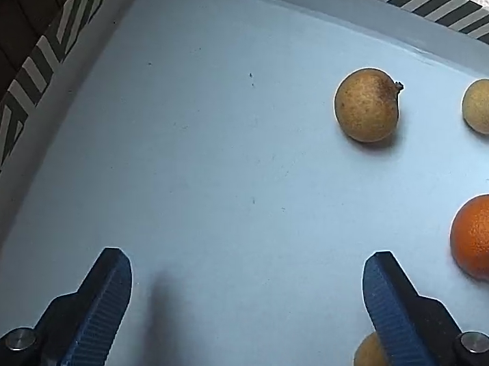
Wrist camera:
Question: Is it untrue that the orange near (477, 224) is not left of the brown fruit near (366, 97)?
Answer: no

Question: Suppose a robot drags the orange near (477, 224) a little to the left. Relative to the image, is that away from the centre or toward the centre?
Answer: toward the centre

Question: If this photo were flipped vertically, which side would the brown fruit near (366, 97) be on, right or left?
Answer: right

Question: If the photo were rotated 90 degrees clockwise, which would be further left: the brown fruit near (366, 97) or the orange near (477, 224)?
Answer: the orange

